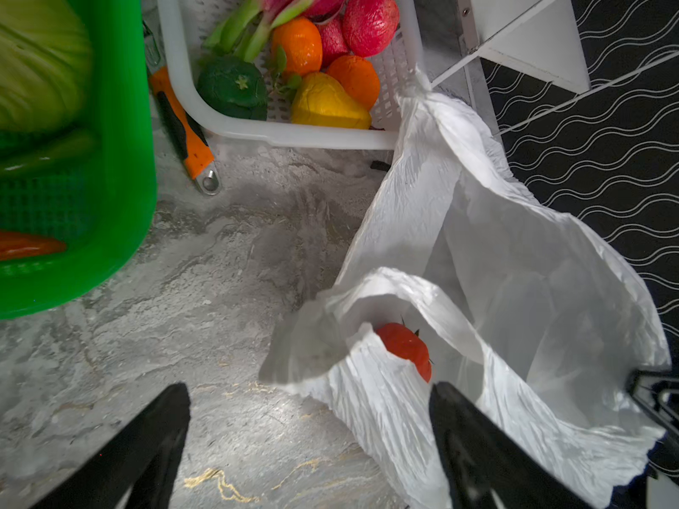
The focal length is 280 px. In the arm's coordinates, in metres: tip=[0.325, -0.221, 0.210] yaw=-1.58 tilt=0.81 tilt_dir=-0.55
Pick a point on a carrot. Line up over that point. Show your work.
Carrot: at (23, 246)
Spot straight below the gripper: (205, 338)
Error right in the image: about -0.128 m
Error up in the image: about 0.067 m
Image right, in the arm's axes = (cos(yaw), sin(yaw)) = (cos(-1.58), sin(-1.58)) = (-0.009, -1.000)
Image up, in the arm's axes = (-sin(yaw), cos(yaw)) = (1.000, -0.009)
Move = error right * image right + error up * image up = -0.128 * (-0.009, -1.000) + 0.067 * (1.000, -0.009) = (0.068, 0.127) m
Goal = tip + move = (0.325, -0.221) + (0.068, 0.127) = (0.393, -0.094) m
Length of the move = sqrt(0.068^2 + 0.127^2) = 0.144 m
Lined up already (within 0.02 m)? 0.144 >= 0.02, so no
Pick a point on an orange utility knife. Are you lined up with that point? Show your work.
Orange utility knife: at (190, 144)
Spot straight below the gripper: (205, 338)
Error right in the image: about -0.028 m
Error up in the image: about 0.169 m
Image right, in the arm's axes = (cos(yaw), sin(yaw)) = (cos(-1.58), sin(-1.58)) = (-0.009, -1.000)
Image up, in the arm's axes = (-sin(yaw), cos(yaw)) = (1.000, -0.009)
Move = error right * image right + error up * image up = -0.028 * (-0.009, -1.000) + 0.169 * (1.000, -0.009) = (0.169, 0.026) m
Goal = tip + move = (0.325, -0.221) + (0.169, 0.026) = (0.494, -0.195) m
Length of the move = sqrt(0.169^2 + 0.026^2) = 0.171 m
Lined up (within 0.02 m)? 0.171 >= 0.02, so no
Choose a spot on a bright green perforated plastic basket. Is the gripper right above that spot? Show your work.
Bright green perforated plastic basket: at (88, 205)
Spot straight below the gripper: (205, 338)
Error right in the image: about -0.098 m
Error up in the image: about 0.103 m
Image right, in the arm's axes = (cos(yaw), sin(yaw)) = (cos(-1.58), sin(-1.58)) = (-0.009, -1.000)
Image up, in the arm's axes = (-sin(yaw), cos(yaw)) = (1.000, -0.009)
Move = error right * image right + error up * image up = -0.098 * (-0.009, -1.000) + 0.103 * (1.000, -0.009) = (0.104, 0.097) m
Goal = tip + move = (0.325, -0.221) + (0.104, 0.097) = (0.429, -0.124) m
Length of the move = sqrt(0.104^2 + 0.097^2) = 0.142 m
Lined up (within 0.02 m)? 0.142 >= 0.02, so no
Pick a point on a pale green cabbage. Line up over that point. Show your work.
Pale green cabbage: at (1, 55)
Spot straight below the gripper: (205, 338)
Error right in the image: about -0.136 m
Error up in the image: about 0.162 m
Image right, in the arm's axes = (cos(yaw), sin(yaw)) = (cos(-1.58), sin(-1.58)) = (-0.009, -1.000)
Image up, in the arm's axes = (-sin(yaw), cos(yaw)) = (1.000, -0.009)
Move = error right * image right + error up * image up = -0.136 * (-0.009, -1.000) + 0.162 * (1.000, -0.009) = (0.163, 0.135) m
Goal = tip + move = (0.325, -0.221) + (0.163, 0.135) = (0.488, -0.086) m
Length of the move = sqrt(0.163^2 + 0.135^2) = 0.212 m
Lined up already (within 0.02 m)? 0.212 >= 0.02, so no
